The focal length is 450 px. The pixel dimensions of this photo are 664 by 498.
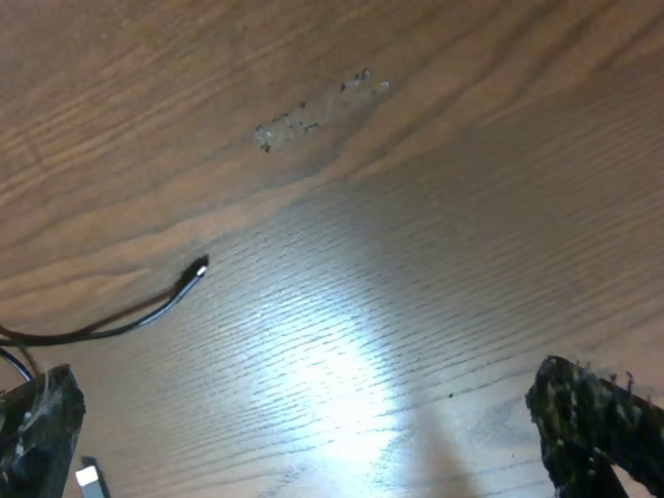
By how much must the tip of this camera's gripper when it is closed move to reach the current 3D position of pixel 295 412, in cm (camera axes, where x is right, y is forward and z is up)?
(-1.8, 22.1, -8.1)

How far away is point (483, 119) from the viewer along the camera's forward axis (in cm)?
26.0

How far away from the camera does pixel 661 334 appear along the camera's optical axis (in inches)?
11.85

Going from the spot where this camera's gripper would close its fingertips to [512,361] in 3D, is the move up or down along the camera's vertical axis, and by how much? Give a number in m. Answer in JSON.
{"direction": "down", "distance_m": 0.040}

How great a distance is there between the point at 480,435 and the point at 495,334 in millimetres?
79

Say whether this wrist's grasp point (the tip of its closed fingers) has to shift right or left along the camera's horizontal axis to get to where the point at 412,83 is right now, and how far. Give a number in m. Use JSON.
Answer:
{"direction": "right", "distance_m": 0.053}

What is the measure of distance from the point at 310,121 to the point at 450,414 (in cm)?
21.8

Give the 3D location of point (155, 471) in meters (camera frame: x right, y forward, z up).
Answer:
(-0.134, 0.330, -0.169)

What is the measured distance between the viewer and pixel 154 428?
319 mm

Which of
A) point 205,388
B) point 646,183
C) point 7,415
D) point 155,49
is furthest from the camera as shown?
point 205,388

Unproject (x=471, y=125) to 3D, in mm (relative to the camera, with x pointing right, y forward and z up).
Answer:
(78, 261, 70)

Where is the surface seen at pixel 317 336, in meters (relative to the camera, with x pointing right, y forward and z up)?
(-0.010, 0.298, -0.058)

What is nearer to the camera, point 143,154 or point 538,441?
point 143,154

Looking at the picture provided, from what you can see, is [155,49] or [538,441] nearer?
[155,49]

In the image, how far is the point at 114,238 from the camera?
0.276 m

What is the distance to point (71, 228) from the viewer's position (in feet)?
0.899

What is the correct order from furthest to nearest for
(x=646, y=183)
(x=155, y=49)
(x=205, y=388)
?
(x=205, y=388), (x=646, y=183), (x=155, y=49)

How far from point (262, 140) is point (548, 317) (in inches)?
8.31

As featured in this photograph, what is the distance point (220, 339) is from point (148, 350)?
52 mm

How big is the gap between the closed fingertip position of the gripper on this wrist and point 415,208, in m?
0.198

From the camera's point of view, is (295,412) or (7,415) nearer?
(7,415)

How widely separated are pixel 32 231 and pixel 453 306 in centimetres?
27.5

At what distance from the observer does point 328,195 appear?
0.271 meters

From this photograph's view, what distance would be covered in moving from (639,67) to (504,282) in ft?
0.452

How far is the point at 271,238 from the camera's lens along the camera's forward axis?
0.278 meters

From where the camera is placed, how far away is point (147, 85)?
0.250 m

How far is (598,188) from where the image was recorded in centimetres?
27.3
